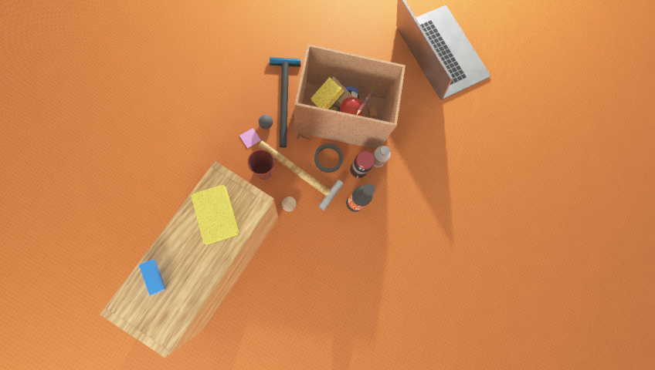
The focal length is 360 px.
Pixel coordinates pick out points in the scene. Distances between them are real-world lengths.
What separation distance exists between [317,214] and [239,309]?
1.241 feet

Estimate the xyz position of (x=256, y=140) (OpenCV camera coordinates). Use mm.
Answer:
(-241, -150, 1225)

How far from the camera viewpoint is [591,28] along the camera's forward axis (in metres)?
1.472

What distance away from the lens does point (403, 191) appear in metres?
1.242

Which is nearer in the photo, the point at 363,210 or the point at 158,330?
the point at 158,330

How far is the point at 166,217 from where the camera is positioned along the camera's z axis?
1145 millimetres

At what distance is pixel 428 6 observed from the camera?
55.73 inches

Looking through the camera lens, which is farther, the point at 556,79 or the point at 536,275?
the point at 556,79

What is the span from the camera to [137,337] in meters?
0.761

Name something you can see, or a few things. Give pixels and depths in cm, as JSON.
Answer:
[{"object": "ball", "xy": [265, 122], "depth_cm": 119.7}, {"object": "hammer", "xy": [306, 176], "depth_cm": 119.3}, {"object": "cylinder", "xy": [289, 203], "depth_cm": 117.1}]

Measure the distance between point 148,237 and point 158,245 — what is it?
36.9 cm

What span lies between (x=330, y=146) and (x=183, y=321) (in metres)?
0.696

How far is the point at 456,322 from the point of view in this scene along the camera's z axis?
1.165 metres

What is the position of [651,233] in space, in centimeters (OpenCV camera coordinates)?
(116.1, 17.6, 130.2)

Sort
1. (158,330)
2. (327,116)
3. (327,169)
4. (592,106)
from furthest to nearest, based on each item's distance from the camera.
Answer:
(592,106)
(327,169)
(327,116)
(158,330)

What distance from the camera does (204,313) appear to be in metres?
0.882

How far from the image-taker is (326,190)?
1190mm

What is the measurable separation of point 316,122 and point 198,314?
63.5 cm
